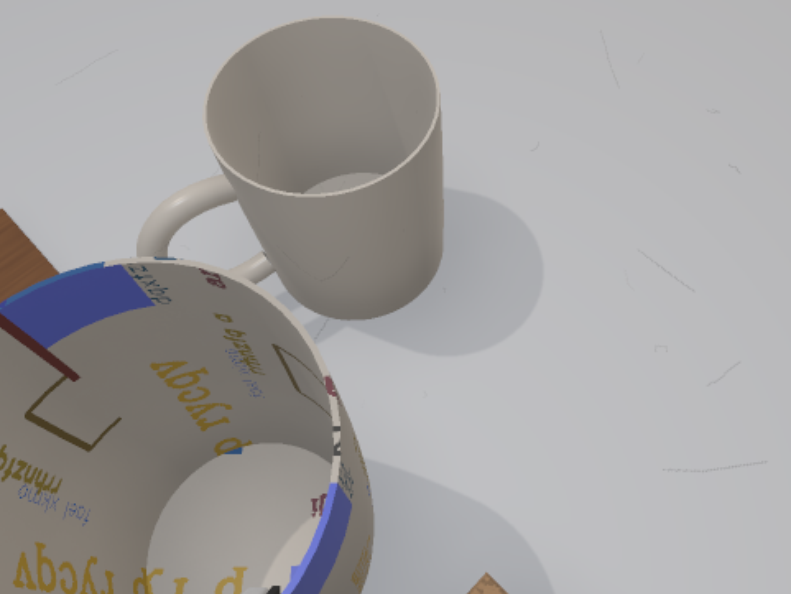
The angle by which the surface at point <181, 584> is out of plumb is 90°.
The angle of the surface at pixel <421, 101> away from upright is 0°.
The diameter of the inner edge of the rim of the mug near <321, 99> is 77 mm.
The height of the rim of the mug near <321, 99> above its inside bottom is 87 mm.
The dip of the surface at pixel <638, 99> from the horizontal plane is 0°.
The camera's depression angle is 62°.
